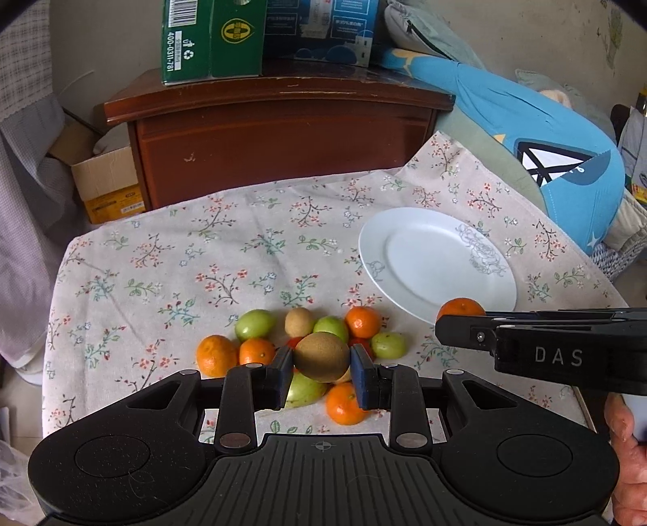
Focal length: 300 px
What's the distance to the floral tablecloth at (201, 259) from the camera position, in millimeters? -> 316 mm
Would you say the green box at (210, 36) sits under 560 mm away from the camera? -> Yes
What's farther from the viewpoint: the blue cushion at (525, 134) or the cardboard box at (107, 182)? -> The cardboard box
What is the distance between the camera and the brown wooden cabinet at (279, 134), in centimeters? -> 36.1 cm
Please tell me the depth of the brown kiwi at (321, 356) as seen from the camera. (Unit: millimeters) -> 142 mm
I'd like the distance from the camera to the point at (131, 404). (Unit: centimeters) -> 6.9 cm
